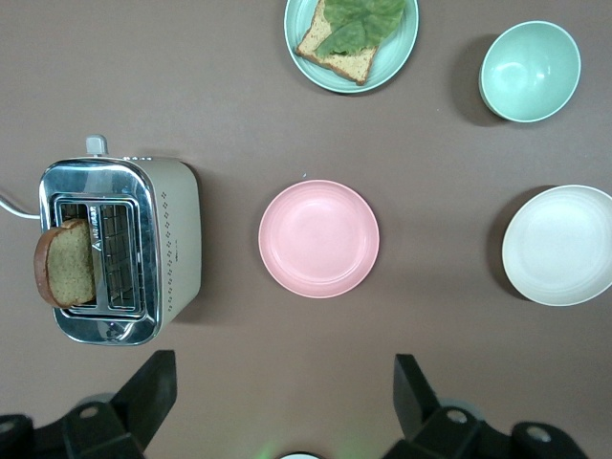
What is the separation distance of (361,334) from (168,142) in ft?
1.534

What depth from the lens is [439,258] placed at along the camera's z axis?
0.625 meters

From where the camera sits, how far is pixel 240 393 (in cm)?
69.4

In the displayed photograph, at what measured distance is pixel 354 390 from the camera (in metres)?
0.678

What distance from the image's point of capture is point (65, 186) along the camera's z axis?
0.459 meters

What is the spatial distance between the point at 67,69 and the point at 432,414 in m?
0.733

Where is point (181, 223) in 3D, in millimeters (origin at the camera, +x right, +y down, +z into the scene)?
(-186, -15, 538)

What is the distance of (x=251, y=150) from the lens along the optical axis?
612 millimetres

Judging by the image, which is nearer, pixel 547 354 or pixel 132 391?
pixel 132 391

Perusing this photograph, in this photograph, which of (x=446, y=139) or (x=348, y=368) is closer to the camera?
(x=446, y=139)

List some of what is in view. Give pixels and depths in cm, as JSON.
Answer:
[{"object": "pink plate", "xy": [317, 239], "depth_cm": 63.0}, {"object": "beige plate", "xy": [558, 245], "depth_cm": 59.1}]

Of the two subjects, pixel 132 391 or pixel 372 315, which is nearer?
pixel 132 391

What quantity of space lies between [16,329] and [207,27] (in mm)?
650

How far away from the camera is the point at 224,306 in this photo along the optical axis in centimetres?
66.5

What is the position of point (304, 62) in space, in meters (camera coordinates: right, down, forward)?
(-0.007, -0.263, 0.567)

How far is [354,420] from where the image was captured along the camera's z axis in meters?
0.689

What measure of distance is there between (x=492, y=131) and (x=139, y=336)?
1.994ft

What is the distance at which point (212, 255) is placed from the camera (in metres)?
0.649
